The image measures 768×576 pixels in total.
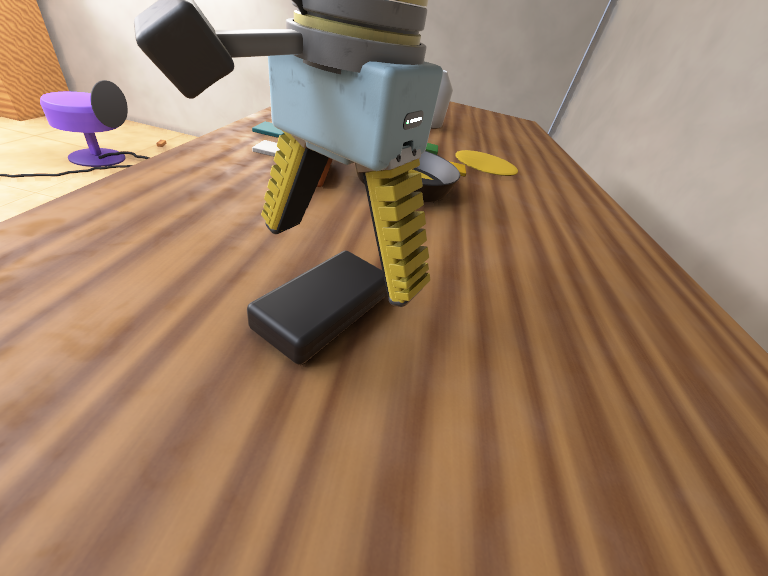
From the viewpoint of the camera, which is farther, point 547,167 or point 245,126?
point 547,167

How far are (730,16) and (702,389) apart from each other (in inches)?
58.68

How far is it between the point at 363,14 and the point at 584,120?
225.4cm

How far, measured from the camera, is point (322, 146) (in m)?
0.18

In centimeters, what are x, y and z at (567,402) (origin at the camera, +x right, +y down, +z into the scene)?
(14.8, 9.3, 26.8)

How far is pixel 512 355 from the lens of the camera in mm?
297

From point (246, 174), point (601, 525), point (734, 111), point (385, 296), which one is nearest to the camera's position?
point (601, 525)

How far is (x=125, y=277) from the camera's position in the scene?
284mm

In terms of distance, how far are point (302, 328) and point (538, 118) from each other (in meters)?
2.53

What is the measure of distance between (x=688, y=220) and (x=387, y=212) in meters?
1.30

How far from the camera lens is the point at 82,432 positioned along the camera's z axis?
188mm

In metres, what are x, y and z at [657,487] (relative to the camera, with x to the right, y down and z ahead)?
(0.187, 0.136, 0.226)

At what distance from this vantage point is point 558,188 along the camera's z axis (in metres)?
0.70

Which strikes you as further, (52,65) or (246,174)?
(52,65)

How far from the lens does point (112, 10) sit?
218.3cm

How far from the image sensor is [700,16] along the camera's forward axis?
1.20 m

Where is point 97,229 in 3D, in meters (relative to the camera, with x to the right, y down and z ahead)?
(-0.281, -0.057, 0.325)

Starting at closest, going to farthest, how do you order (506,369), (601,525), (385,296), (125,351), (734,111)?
(601,525)
(125,351)
(506,369)
(385,296)
(734,111)

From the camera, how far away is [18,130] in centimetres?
214.0

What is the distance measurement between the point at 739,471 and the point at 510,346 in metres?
0.18

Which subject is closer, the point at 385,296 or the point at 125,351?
the point at 125,351

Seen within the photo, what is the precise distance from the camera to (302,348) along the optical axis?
233mm

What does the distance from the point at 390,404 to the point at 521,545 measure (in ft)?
0.35
